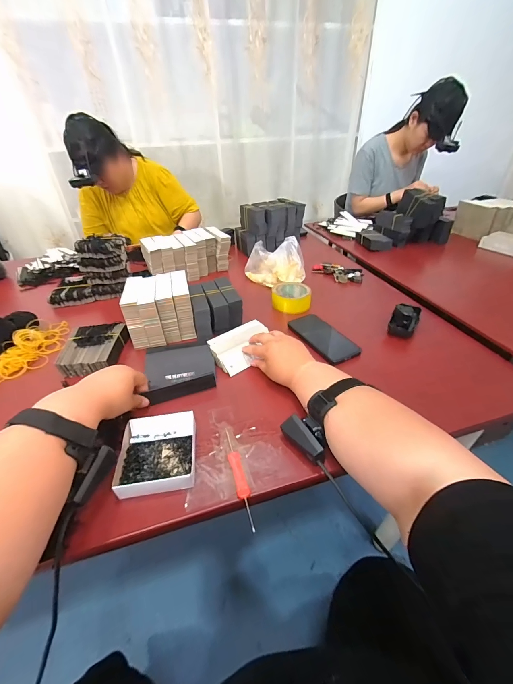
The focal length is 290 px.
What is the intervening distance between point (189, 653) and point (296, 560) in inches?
14.25

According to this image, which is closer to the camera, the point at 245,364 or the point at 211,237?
the point at 245,364

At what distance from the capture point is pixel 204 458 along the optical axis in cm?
41.1

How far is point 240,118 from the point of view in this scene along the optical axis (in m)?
1.569

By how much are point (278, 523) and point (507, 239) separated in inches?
46.34

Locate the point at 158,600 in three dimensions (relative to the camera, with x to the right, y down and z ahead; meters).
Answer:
(-0.282, 0.745, 0.837)

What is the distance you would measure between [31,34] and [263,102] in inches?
40.19

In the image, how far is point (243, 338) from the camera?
599 mm

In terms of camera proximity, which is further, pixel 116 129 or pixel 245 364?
pixel 116 129

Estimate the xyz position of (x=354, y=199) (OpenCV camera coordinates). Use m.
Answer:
(0.512, -0.748, 1.524)

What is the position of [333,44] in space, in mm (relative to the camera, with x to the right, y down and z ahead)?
(383, -1475, 1444)

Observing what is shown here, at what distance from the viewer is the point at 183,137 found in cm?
155.2

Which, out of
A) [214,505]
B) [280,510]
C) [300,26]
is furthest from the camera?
[300,26]

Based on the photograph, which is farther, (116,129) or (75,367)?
(116,129)

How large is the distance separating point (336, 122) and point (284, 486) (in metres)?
1.926

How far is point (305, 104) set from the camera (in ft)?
5.179

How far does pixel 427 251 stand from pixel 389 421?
36.86 inches

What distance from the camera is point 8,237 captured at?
155.3cm

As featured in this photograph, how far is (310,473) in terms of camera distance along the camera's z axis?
1.280 ft

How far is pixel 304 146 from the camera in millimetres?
1690

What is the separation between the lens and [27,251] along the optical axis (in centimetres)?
162.1

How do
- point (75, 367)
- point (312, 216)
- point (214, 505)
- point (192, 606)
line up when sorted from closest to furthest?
1. point (214, 505)
2. point (75, 367)
3. point (192, 606)
4. point (312, 216)

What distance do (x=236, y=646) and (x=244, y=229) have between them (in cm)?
121.7
